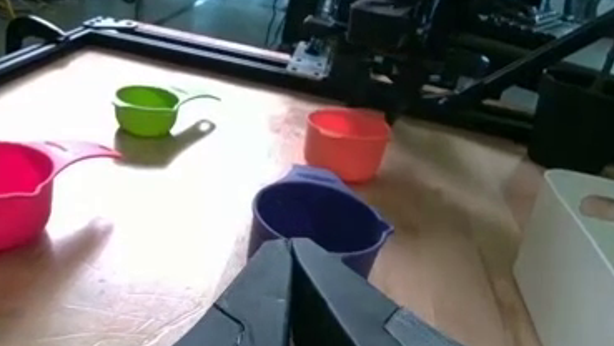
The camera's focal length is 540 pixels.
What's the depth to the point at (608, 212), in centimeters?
The camera is 45.3cm from the point at (608, 212).
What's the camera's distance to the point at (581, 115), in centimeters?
About 66.3cm.
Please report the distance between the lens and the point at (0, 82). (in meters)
Depth: 0.573m.
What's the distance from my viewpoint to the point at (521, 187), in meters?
It's about 0.619m away.
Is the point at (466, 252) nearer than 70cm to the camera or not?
Yes
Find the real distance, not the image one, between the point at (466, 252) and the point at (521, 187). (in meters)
Best guess: 0.191m.
